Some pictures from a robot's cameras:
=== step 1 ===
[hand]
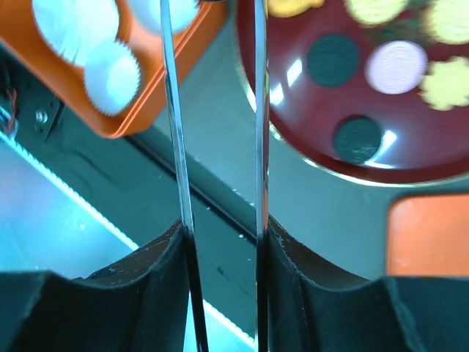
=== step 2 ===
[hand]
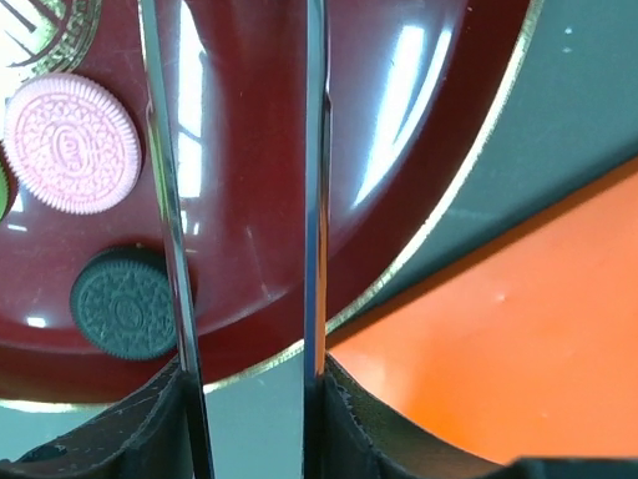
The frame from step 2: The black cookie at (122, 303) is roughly 39 mm across.
